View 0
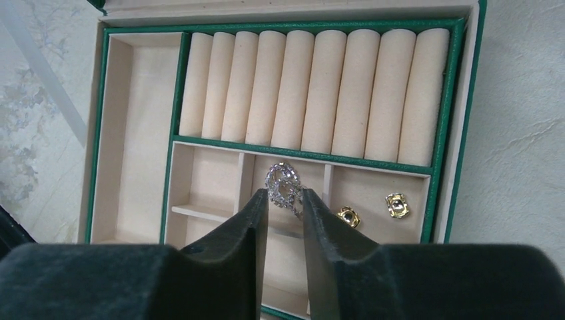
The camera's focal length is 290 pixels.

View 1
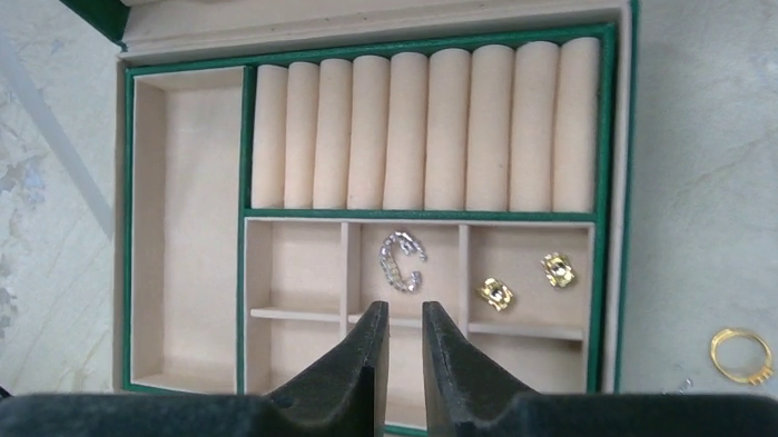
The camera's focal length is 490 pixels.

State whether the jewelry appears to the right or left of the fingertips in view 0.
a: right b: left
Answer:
a
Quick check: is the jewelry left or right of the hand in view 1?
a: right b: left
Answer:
a
